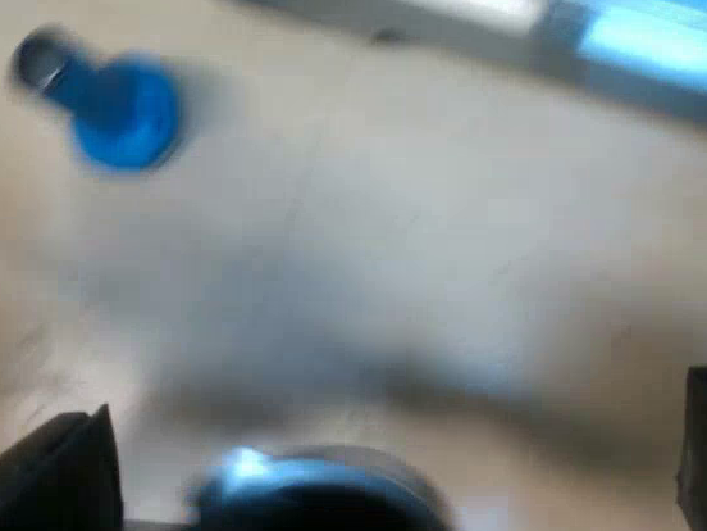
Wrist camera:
the bright light-blue panel @ 660,36 z distance from camera (inches) ... 10.0
farther from viewpoint the blue tamper @ 115,107 vs point 551,36 ... blue tamper @ 115,107
point 693,72 to the bright light-blue panel @ 660,36 dist (inches) ... 0.6
viewer distance to point 351,4 (inches) ... 12.0
point 60,127 z-depth (inches) ... 14.3
